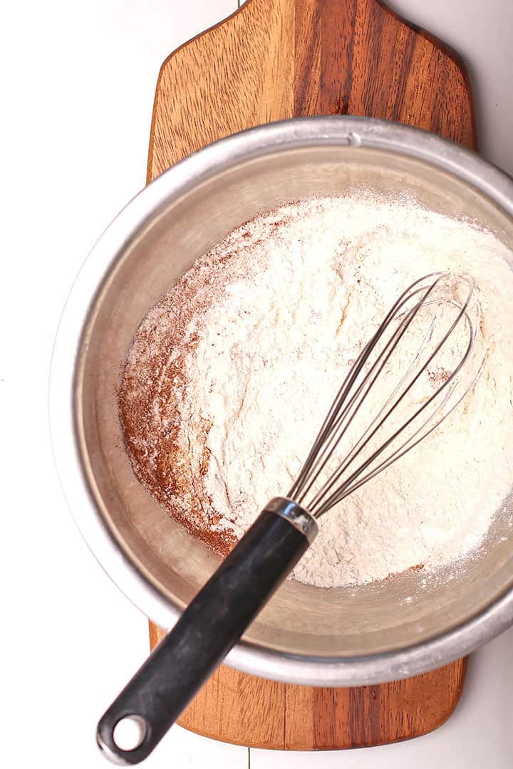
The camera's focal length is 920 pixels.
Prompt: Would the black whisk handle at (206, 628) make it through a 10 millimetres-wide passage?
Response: no

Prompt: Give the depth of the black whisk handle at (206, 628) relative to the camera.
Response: 33 centimetres

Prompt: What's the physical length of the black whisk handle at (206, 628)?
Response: 11 centimetres

